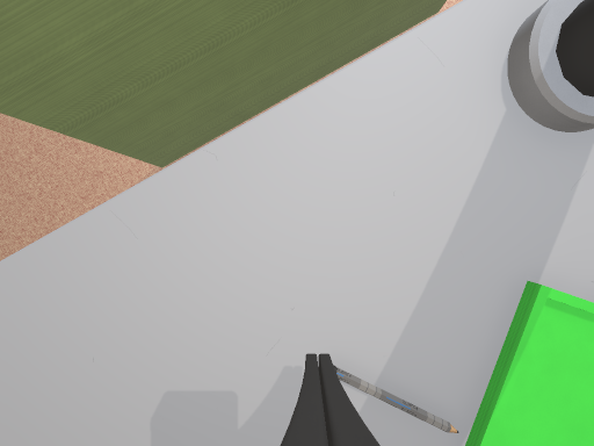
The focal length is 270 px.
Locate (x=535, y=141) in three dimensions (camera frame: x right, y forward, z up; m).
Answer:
(0.163, 0.182, 0.056)

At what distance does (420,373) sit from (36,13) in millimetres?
558

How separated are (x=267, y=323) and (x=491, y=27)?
0.253 m

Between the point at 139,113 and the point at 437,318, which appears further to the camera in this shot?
the point at 139,113

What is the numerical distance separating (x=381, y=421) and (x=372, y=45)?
103.0cm

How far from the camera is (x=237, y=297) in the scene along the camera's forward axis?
186mm

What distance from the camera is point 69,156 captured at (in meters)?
0.923

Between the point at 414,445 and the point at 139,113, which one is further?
the point at 139,113

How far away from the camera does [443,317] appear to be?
0.611ft

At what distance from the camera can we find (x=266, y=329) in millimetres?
186

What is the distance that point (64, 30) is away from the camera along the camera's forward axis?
1.170 ft

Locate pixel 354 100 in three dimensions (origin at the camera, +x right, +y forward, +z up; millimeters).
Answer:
(39, 181, 83)

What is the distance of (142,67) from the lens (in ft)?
1.576

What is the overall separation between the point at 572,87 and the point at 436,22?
0.301 feet

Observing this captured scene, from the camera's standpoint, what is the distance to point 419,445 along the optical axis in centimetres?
18.9

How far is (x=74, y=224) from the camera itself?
18.4cm

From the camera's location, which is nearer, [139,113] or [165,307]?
[165,307]
